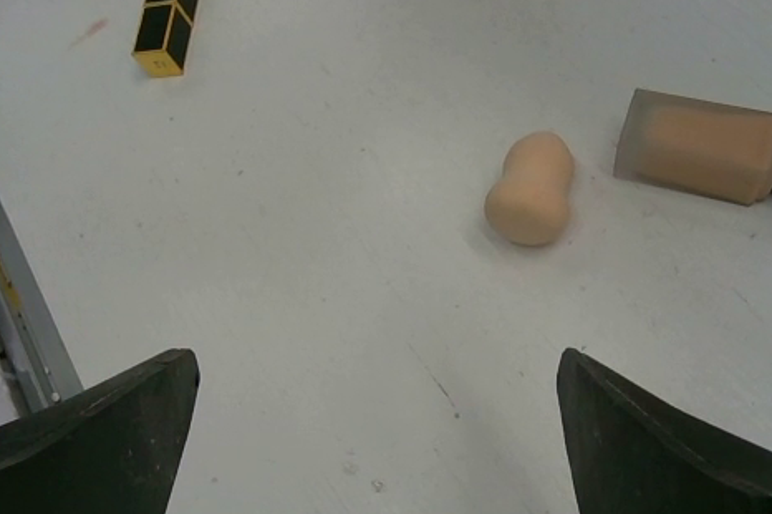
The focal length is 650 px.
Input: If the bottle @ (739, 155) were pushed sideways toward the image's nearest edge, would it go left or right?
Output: right
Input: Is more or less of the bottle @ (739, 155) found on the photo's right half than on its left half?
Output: more
